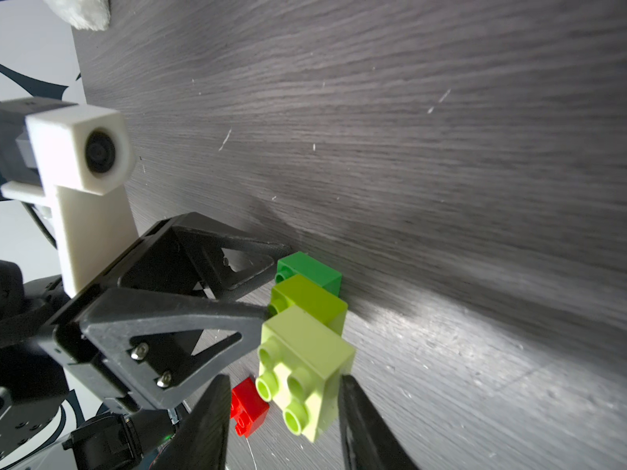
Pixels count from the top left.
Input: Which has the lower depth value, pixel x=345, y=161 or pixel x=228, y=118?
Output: Pixel x=345, y=161.
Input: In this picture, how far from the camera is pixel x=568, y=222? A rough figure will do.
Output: 0.08 m.
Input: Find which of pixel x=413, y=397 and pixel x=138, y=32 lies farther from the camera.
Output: Pixel x=138, y=32.
